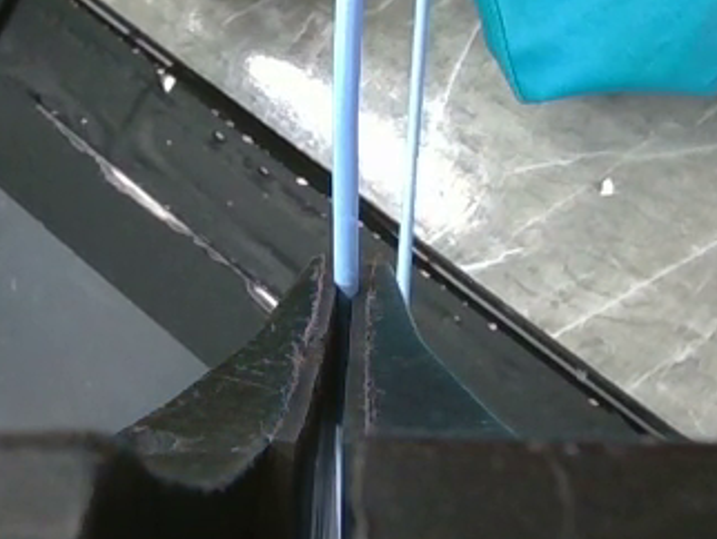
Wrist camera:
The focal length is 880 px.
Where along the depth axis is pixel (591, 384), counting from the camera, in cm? approximately 41.6 centimeters
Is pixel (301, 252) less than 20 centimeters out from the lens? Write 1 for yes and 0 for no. 0
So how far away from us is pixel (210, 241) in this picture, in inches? approximately 18.7 inches
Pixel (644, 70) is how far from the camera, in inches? approximately 12.4 inches
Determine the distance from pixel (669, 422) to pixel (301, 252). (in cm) approximately 19.5 centimeters
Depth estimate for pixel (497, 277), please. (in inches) approximately 16.7 inches
